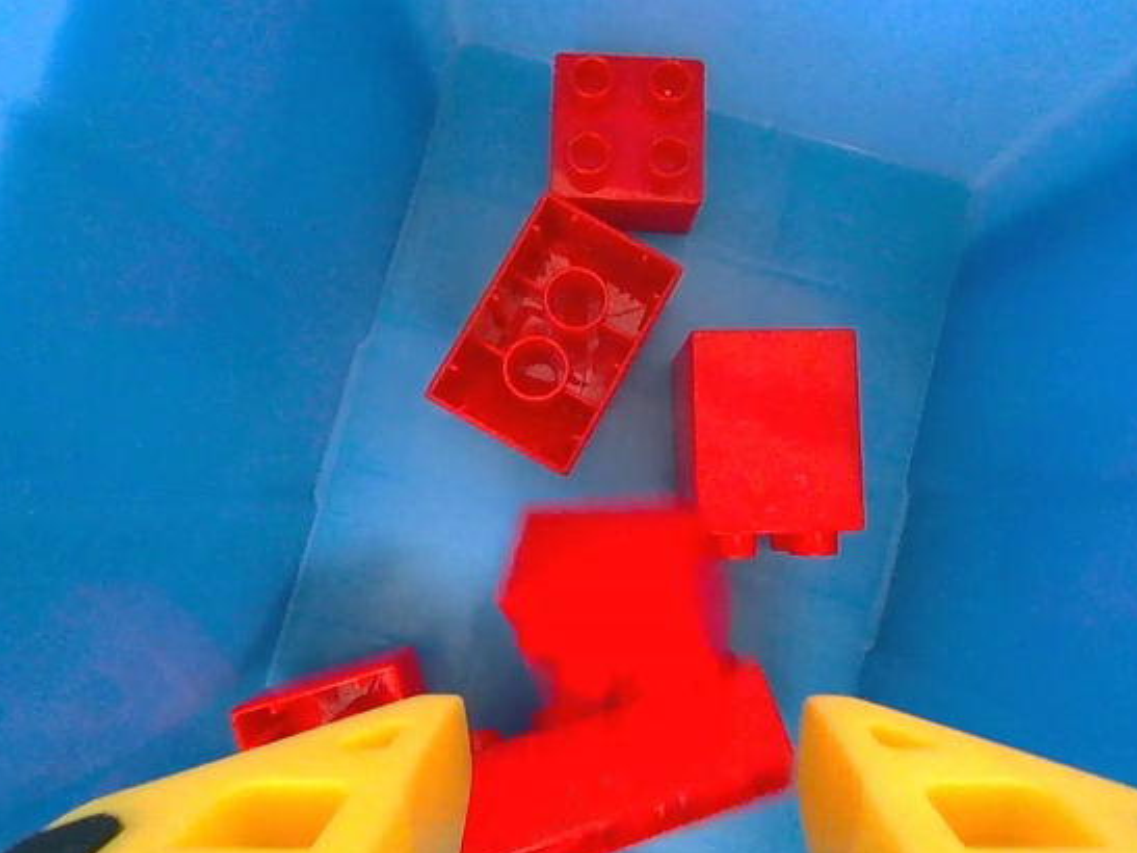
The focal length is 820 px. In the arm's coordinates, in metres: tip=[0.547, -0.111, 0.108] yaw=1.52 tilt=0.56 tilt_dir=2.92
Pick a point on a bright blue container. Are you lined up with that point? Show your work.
Bright blue container: at (177, 348)
Where the gripper would land: (603, 660)
Error right in the picture ≈ -0.060 m
Error up in the picture ≈ 0.048 m
Picture right, in the arm's axes = (cos(yaw), sin(yaw)) = (cos(1.52), sin(1.52)) = (0.051, 0.999)
Picture up, in the arm's axes = (-sin(yaw), cos(yaw)) = (-0.999, 0.051)
Move = error right * picture right + error up * picture up = -0.060 * (0.051, 0.999) + 0.048 * (-0.999, 0.051) = (-0.051, -0.057) m
Goal = tip + move = (0.547, -0.111) + (-0.051, -0.057) = (0.496, -0.168) m
Length of the move = sqrt((-0.051)^2 + (-0.057)^2) = 0.076 m
Lined up (within 0.02 m)? 0.076 >= 0.02, so no
